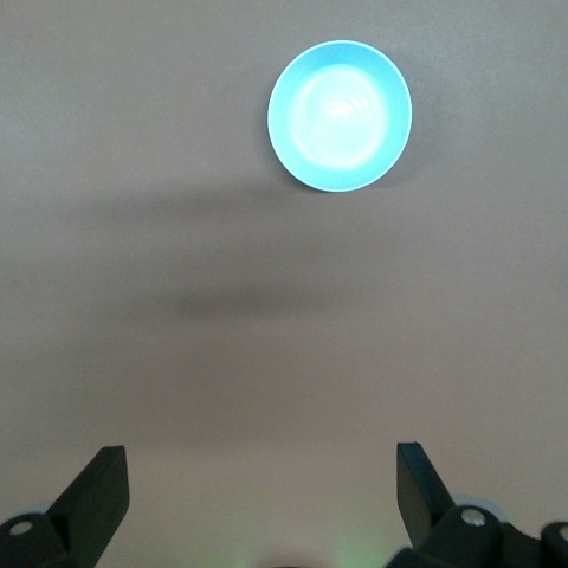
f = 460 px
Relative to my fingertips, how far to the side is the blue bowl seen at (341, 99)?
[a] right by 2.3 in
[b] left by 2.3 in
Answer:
[a] right by 2.3 in
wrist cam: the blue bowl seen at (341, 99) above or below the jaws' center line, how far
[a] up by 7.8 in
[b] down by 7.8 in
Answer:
[a] up by 7.8 in
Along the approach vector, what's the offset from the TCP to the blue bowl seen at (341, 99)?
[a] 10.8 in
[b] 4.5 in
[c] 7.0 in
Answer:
[a] 10.8 in
